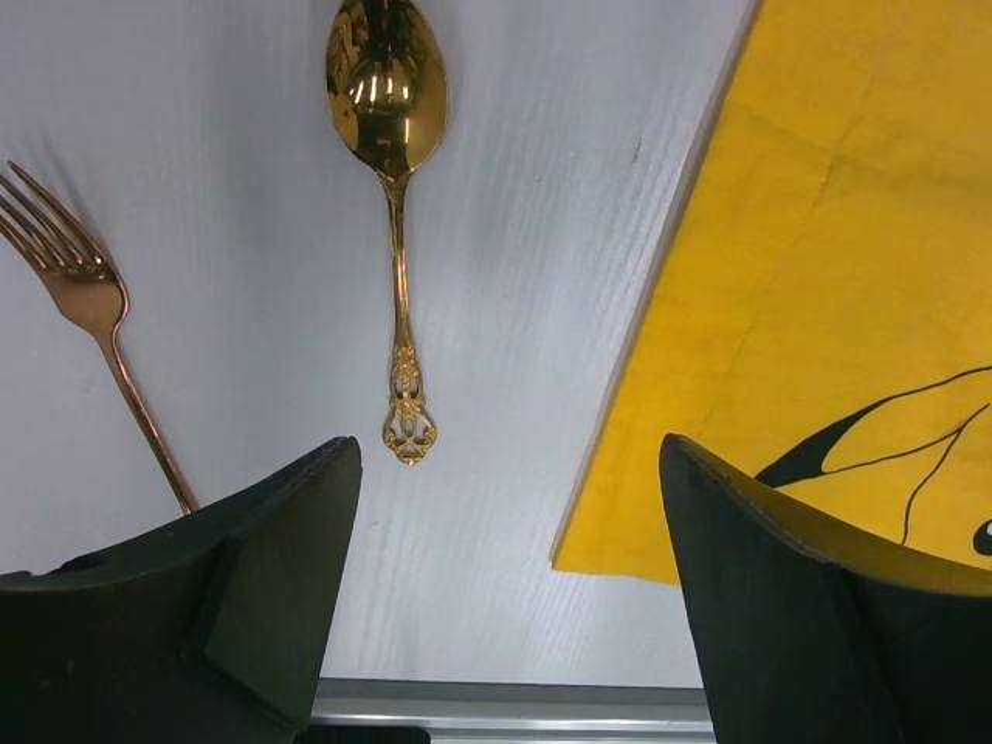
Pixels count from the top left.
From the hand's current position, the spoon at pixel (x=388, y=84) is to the left.
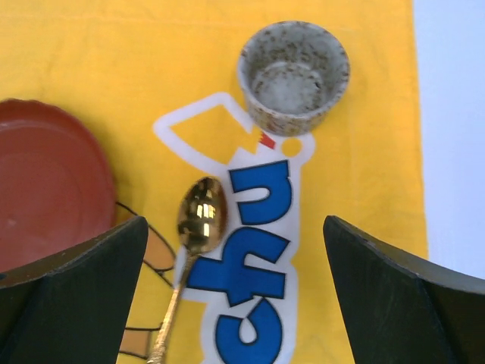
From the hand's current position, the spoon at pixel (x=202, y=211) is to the left.
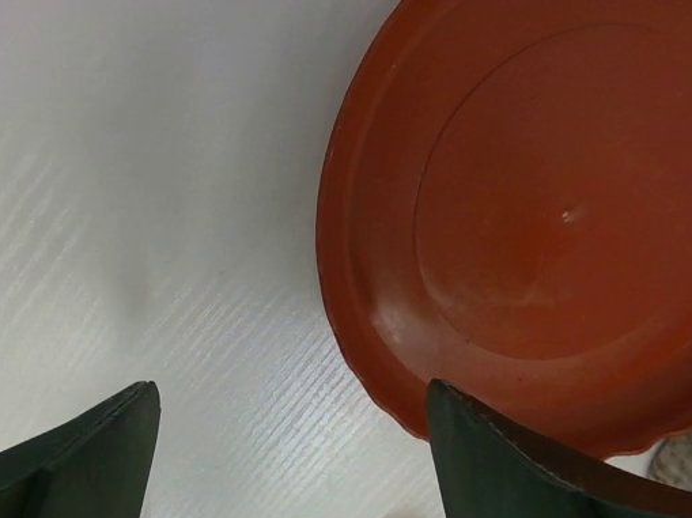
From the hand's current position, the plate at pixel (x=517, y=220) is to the right.
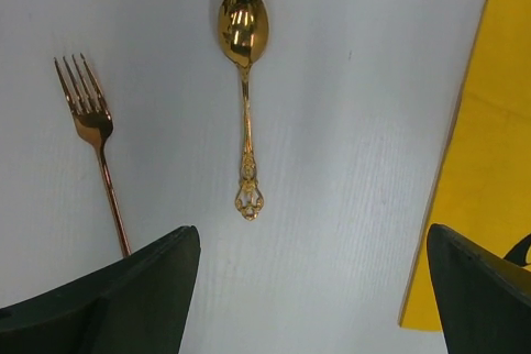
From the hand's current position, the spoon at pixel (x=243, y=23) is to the left.
